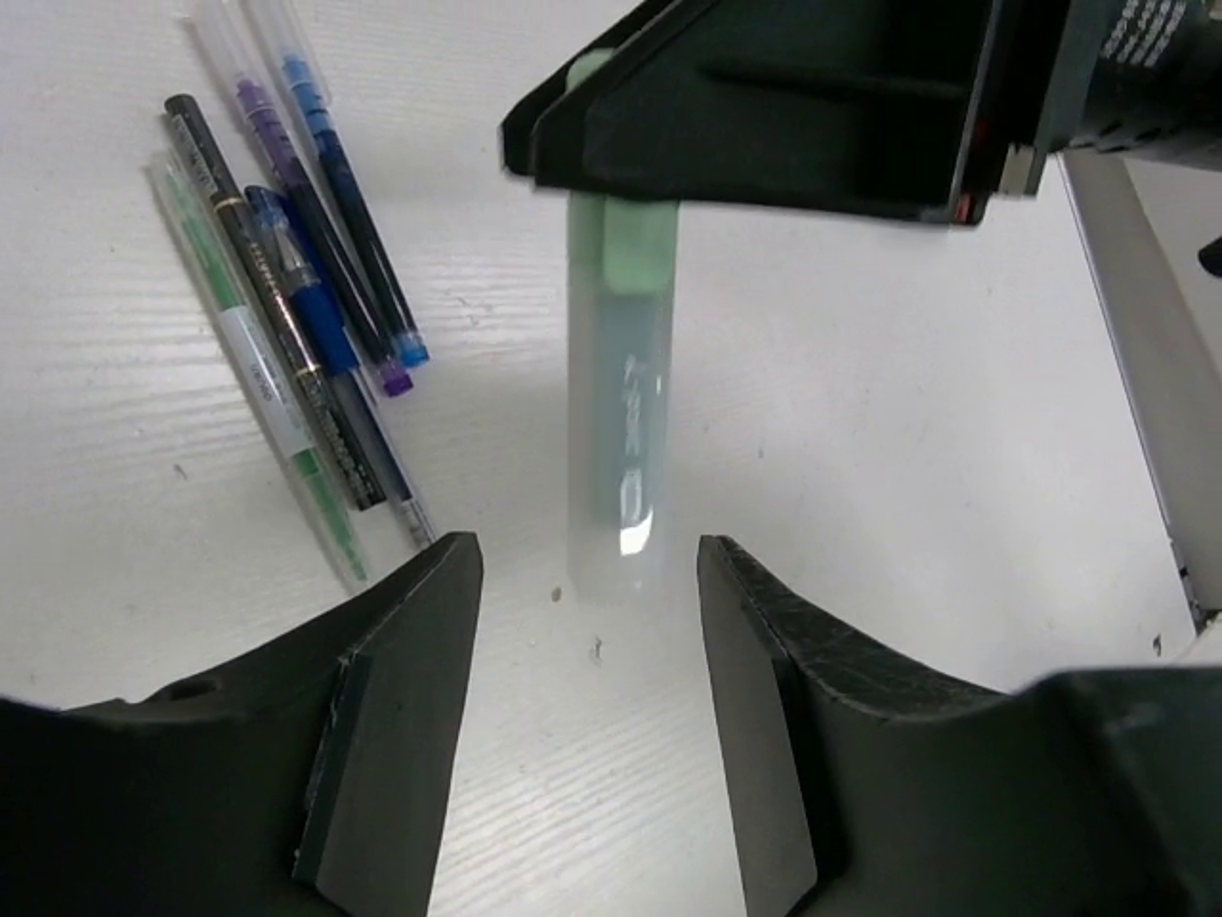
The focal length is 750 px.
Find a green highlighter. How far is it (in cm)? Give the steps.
Location: (621, 239)
Endpoints: (569, 397), (667, 397)
Size in the image = 667 - 569 = 98 px
Real size: about 2.1 cm
Depth = focal length * real size / size in the image = 750 * 2.1 / 98 = 16.1 cm
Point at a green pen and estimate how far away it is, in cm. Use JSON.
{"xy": [249, 348], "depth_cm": 22.7}
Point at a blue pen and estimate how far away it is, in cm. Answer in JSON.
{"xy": [281, 37], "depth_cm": 25.4}
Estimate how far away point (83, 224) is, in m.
0.214
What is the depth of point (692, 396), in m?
0.336
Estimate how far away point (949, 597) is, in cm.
42.1
